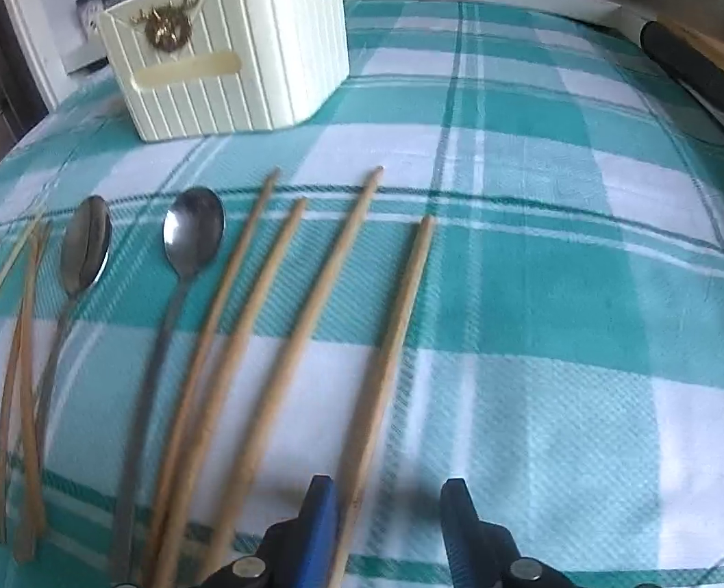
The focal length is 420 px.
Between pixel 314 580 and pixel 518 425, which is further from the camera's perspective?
pixel 518 425

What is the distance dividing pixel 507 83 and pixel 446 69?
2.21 inches

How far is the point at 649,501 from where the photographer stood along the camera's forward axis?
106 millimetres

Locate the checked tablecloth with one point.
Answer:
(603, 313)

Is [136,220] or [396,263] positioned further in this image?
[136,220]

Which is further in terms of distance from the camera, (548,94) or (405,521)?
(548,94)

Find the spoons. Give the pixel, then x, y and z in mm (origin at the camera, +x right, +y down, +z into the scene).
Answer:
[84,246], at (-158, -35, 203)

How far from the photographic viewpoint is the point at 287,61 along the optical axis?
0.24 metres

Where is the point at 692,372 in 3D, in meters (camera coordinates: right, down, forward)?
(0.139, 0.026, 0.135)

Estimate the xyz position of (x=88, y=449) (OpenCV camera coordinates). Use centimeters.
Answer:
(-11.5, 5.7, 13.9)

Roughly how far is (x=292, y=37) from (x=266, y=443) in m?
0.24

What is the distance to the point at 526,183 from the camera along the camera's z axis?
0.22 metres

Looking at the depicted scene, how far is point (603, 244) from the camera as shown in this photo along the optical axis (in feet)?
0.60

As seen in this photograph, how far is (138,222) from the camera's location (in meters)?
0.23

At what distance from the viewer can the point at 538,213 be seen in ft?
0.65

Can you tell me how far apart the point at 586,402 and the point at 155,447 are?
0.530 feet

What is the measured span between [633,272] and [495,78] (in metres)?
0.23

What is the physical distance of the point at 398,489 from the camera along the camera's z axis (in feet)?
0.40

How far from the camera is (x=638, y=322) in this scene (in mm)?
153

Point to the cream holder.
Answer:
(233,68)
